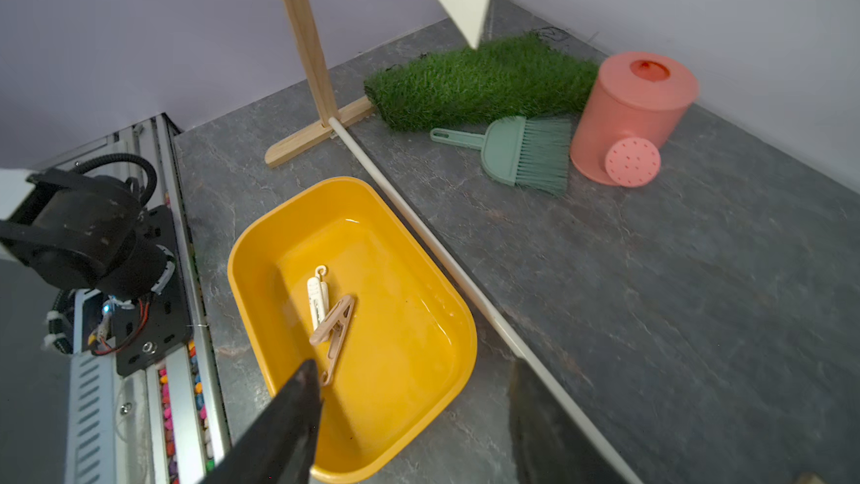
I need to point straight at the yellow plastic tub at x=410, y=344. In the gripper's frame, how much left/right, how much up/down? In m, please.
left 0.003 / down 0.183
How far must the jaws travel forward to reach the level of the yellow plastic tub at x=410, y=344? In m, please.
0.167
